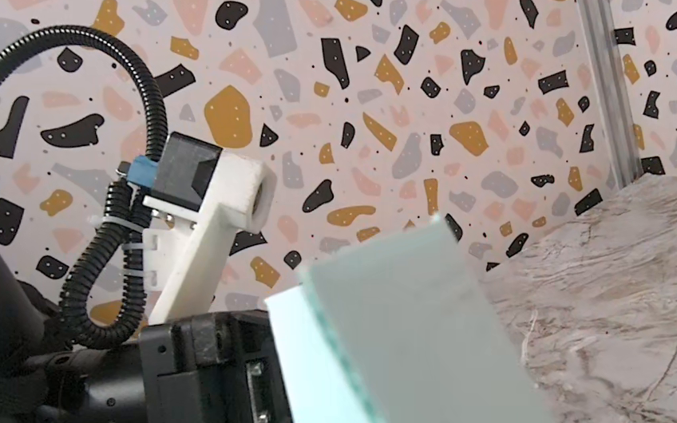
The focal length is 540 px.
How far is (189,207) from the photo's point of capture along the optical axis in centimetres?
26.9

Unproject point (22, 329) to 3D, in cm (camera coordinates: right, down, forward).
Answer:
(-12.7, 4.9, 25.3)

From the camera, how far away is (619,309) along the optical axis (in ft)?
1.646

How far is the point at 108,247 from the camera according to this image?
27.0 cm

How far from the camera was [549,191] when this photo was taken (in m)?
0.820

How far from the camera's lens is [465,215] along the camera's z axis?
790 mm

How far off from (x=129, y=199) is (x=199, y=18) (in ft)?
1.509

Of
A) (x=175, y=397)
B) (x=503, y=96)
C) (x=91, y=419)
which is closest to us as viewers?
(x=175, y=397)

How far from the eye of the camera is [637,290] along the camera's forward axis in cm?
51.4

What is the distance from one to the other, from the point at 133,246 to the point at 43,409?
0.075m

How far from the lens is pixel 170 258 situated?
0.277m

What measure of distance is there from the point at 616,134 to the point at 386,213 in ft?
1.314

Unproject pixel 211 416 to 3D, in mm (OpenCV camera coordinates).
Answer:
(-50, 80, 228)

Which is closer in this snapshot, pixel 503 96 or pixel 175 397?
pixel 175 397

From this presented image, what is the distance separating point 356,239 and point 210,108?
23.0 centimetres

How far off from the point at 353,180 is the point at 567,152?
0.350m

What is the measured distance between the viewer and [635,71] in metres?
0.770

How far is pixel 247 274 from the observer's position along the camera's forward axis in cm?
72.6

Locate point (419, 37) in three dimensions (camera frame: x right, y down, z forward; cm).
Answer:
(11.6, -21.5, 75.3)

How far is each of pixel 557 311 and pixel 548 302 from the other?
0.024 meters

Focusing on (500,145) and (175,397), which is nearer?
(175,397)

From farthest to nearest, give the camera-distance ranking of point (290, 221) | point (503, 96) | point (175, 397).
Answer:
point (503, 96), point (290, 221), point (175, 397)

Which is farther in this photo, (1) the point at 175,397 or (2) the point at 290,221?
(2) the point at 290,221
